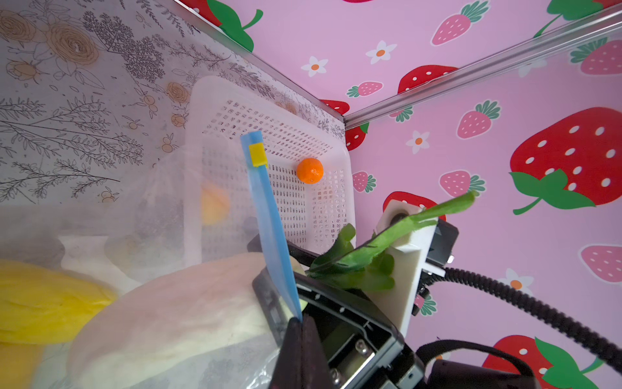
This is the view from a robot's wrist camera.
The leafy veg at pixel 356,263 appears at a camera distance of 14.1 centimetres.
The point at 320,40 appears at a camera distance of 44.7 centimetres.
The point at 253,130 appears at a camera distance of 35.5 centimetres.
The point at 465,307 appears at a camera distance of 54.4 centimetres.
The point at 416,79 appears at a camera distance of 58.2 centimetres.
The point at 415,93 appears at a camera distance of 61.8 centimetres.
